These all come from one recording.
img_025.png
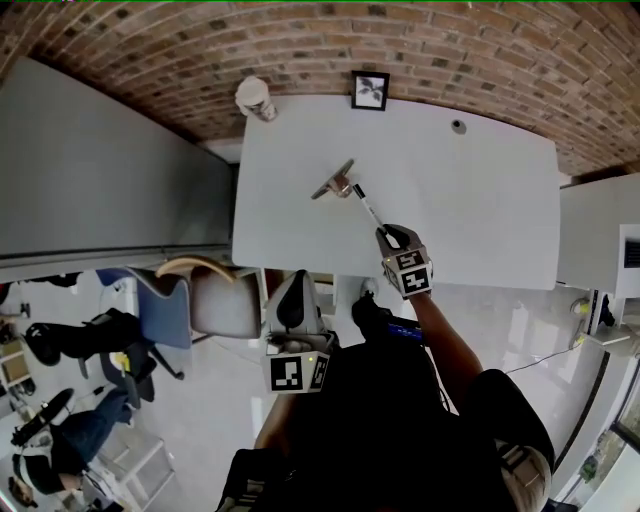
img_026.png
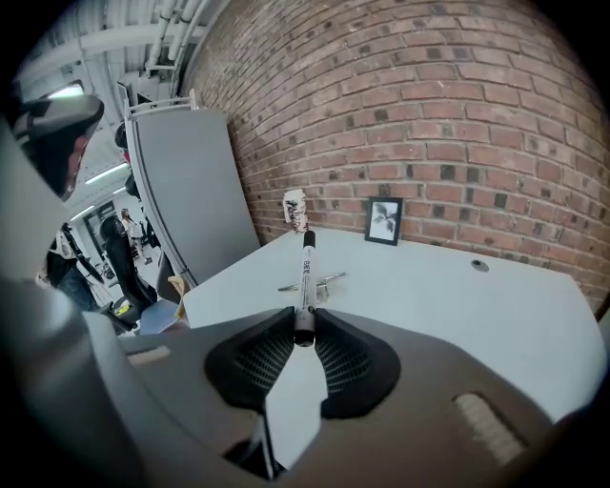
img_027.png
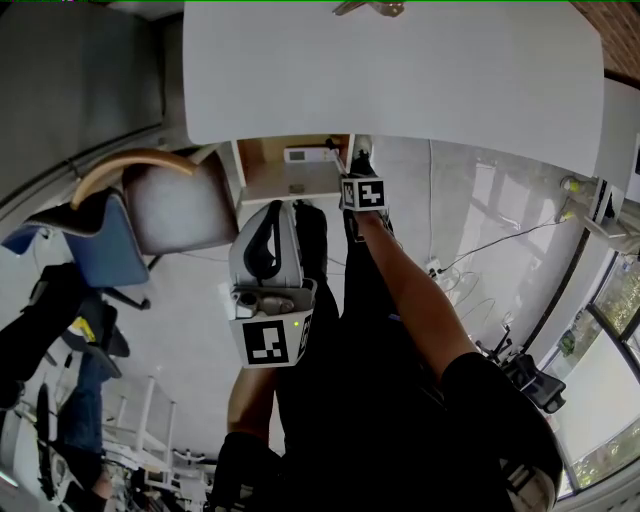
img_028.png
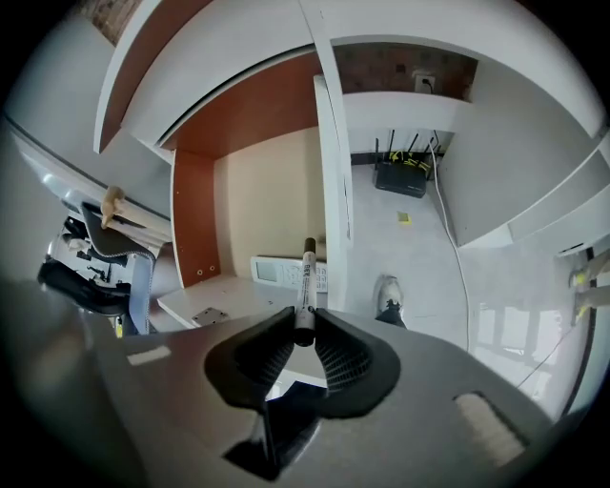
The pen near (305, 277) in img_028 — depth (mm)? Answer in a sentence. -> The camera's distance to the pen near (305, 277) in img_028 comes out to 125 mm.
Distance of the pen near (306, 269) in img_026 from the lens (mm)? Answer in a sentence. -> The camera's distance to the pen near (306, 269) in img_026 comes out to 132 mm.
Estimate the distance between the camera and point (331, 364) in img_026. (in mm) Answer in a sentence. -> Measured from the camera, point (331, 364) in img_026 is 79 mm away.
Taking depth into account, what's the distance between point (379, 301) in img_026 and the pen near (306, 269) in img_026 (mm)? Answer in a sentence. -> The segment joining point (379, 301) in img_026 and the pen near (306, 269) in img_026 has a length of 222 mm.
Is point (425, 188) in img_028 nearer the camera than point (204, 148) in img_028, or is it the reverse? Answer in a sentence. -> Weighing point (425, 188) in img_028 against point (204, 148) in img_028 for camera distance, the nearer is point (204, 148) in img_028.
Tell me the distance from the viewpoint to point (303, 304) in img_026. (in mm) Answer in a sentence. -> Point (303, 304) in img_026 has a depth from the camera of 109 mm.
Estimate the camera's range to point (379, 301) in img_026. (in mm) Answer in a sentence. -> From where the picture was taken, point (379, 301) in img_026 is about 262 mm away.
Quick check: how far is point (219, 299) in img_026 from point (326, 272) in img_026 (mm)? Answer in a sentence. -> The direct distance between point (219, 299) in img_026 and point (326, 272) in img_026 works out to 300 mm.
